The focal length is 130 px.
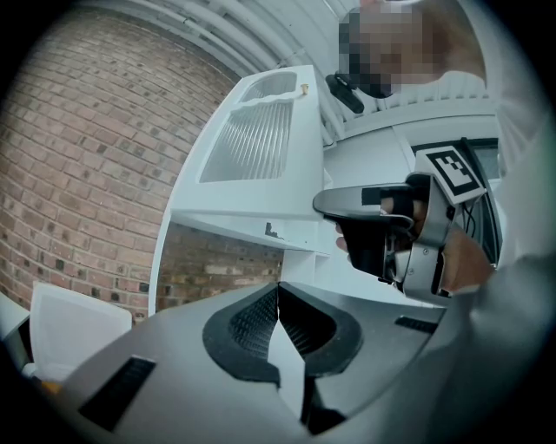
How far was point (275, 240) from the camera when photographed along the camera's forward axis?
1.674ft

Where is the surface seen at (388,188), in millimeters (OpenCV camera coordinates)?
(108, -30, 103)

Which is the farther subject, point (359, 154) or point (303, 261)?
point (359, 154)

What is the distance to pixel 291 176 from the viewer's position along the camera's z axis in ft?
0.594

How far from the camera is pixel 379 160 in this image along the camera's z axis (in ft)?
3.816

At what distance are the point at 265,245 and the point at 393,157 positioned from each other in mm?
1597

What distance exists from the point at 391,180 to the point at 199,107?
5.528 feet

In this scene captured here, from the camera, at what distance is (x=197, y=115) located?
1.814 ft

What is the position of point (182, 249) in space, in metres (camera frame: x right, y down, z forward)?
(-0.416, 0.129, 0.495)

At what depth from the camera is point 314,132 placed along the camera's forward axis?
198 mm

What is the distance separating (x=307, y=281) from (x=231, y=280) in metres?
0.433

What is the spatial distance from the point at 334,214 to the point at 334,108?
194.6 cm

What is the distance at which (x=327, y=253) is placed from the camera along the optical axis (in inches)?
36.37

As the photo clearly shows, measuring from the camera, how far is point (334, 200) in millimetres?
139

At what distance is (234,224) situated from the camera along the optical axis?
363mm

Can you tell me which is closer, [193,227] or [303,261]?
[193,227]

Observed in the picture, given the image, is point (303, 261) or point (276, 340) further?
point (303, 261)
